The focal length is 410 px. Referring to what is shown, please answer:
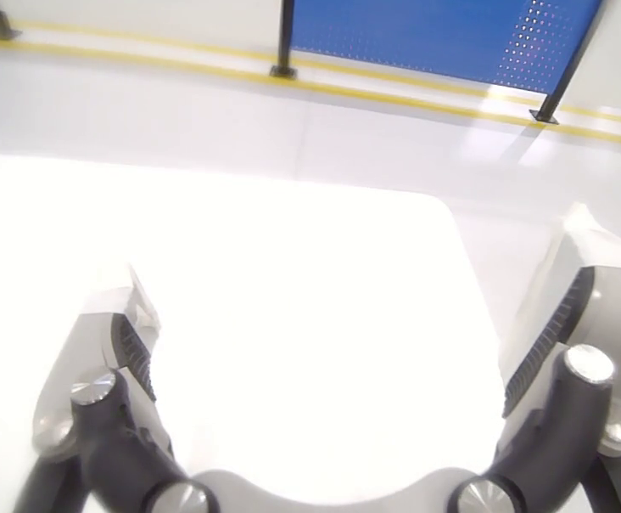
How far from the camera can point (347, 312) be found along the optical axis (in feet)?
1.125

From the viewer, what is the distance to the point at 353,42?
200.2 centimetres

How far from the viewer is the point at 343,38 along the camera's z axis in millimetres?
1990

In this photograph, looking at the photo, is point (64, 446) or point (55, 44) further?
point (55, 44)

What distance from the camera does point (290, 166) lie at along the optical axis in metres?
1.670

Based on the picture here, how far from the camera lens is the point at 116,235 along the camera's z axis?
0.383 metres

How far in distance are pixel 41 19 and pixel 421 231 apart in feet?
8.627

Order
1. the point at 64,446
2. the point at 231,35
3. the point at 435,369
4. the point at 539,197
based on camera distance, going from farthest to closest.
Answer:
the point at 231,35 → the point at 539,197 → the point at 435,369 → the point at 64,446

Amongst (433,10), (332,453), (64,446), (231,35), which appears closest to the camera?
(64,446)

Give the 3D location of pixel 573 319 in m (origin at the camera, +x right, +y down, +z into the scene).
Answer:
(0.054, 0.013, 0.079)

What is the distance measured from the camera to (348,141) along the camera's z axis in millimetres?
1831

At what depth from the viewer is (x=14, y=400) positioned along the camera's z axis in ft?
0.907

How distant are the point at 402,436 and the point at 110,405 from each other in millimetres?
237

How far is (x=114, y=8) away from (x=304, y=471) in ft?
8.208

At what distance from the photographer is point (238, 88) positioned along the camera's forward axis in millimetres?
2046

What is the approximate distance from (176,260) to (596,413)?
346 millimetres

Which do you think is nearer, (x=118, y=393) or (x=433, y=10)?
(x=118, y=393)

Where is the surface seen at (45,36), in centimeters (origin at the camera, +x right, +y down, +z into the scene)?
(-144.0, -119.2, 220.2)

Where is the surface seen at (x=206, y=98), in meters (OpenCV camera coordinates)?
(-0.499, -0.762, 1.959)

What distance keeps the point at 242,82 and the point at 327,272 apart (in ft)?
6.474

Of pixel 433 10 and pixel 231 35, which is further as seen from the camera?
pixel 231 35

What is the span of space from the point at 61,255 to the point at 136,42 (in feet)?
7.455

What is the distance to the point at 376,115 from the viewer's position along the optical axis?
200.2cm
